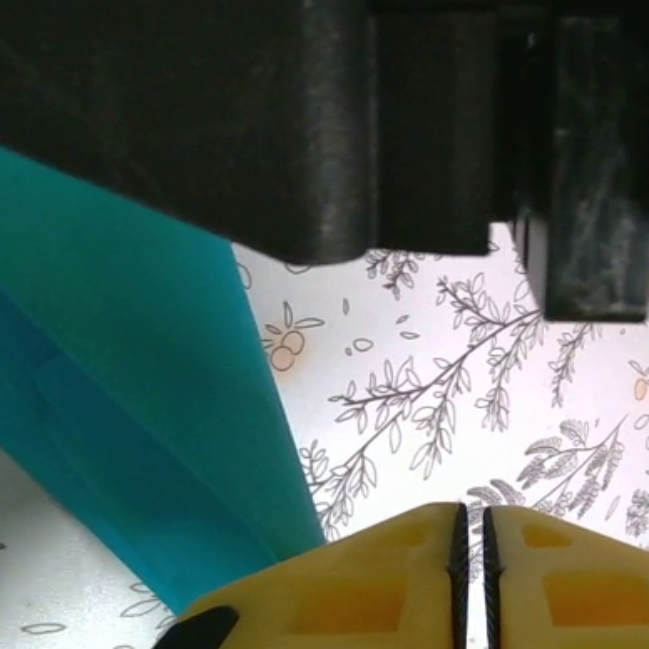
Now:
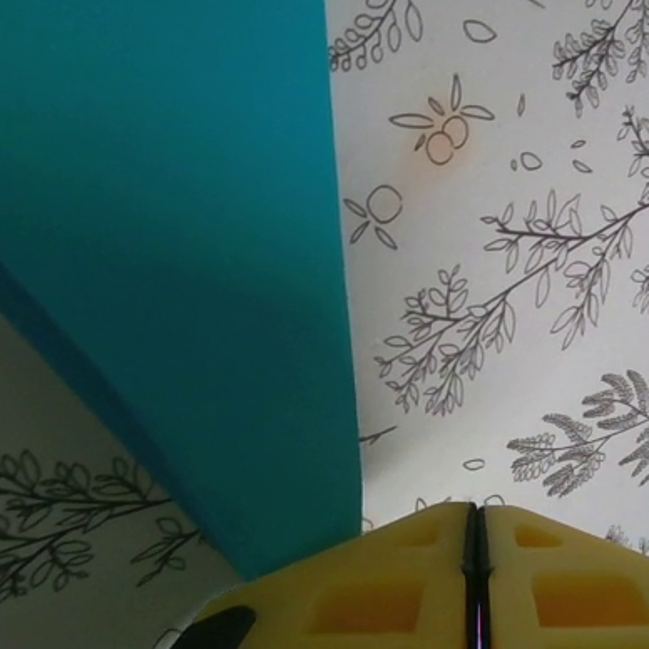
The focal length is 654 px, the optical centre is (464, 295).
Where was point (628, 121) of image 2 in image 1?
[443, 288]
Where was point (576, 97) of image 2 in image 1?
[392, 286]
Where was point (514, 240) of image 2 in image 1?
[360, 407]
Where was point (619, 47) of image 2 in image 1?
hidden
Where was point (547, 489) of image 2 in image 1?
hidden
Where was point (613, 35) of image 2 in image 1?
hidden
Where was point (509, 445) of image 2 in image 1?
hidden
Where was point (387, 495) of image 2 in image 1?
hidden
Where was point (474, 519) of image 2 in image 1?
on the gripper
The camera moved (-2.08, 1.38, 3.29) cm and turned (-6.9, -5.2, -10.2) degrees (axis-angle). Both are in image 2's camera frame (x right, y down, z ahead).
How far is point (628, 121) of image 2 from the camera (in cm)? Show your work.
Match in image 1: (443, 288)
Lens distortion: small
Without the rotation = (443, 288) rotated by (6.9, 5.2, 10.2) degrees = (511, 211)
Disparity in x = 511 - 628 = -117 px
Pixels from centre = 511 - 464 = 47 px
Depth = (focal length * move right - pixels from centre * move ahead) / disparity = (654 * (-2.08) - 47 * 3.29) / (-117) = (-1360.32 - 154.63) / (-117) = -1514.95 / (-117) = 12.9 cm
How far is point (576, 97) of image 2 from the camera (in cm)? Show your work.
Match in image 1: (392, 286)
Lens distortion: small
Without the rotation = (392, 286) rotated by (6.9, 5.2, 10.2) degrees = (461, 200)
Disparity in x = 461 - 576 = -115 px
Pixels from centre = 461 - 464 = -3 px
Depth = (focal length * move right - pixels from centre * move ahead) / disparity = (654 * (-2.08) - (-3) * 3.29) / (-115) = (-1360.32 - (-9.87)) / (-115) = -1350.45 / (-115) = 11.7 cm
